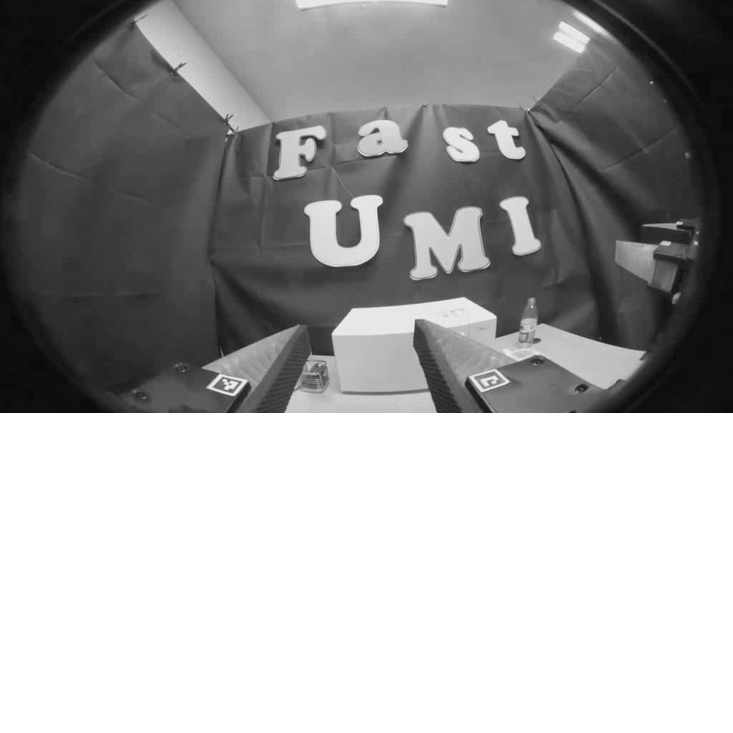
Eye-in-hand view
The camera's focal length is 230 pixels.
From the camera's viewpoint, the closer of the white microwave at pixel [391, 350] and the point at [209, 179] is the white microwave at pixel [391, 350].
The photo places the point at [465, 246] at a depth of 935mm.
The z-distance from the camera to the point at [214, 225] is 1002mm.
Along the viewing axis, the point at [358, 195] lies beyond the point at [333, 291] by 181mm.
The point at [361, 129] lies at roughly 1238mm from the camera.
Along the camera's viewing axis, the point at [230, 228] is 996mm out.
